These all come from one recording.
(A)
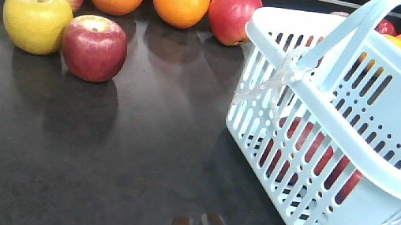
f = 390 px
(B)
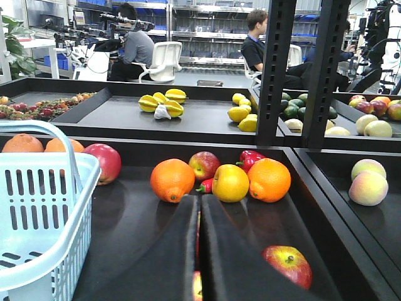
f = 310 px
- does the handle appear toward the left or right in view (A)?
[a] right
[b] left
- a
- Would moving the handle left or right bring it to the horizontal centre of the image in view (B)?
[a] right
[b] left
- a
